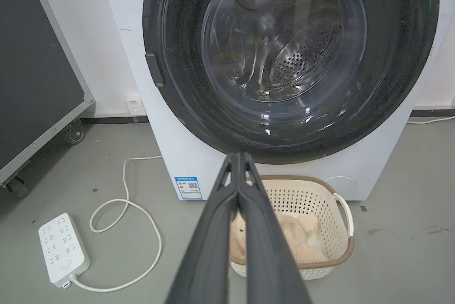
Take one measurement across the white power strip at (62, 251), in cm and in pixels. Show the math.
Actual span ≈ 11.1 cm
Endpoints: (44, 259), (82, 243)
Apparent span = √((82 − 44)² + (259 − 243)²) = 41 px
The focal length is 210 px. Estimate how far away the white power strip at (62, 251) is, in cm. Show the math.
Distance from the camera = focal length × actual span / apparent span = 210 × 11.1 / 41 = 56.9 cm
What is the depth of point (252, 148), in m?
0.483
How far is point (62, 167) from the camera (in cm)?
94.4
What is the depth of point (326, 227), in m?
0.546
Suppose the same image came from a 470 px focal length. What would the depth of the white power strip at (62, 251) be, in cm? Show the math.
Distance from the camera = focal length × actual span / apparent span = 470 × 11.1 / 41 = 127.2 cm
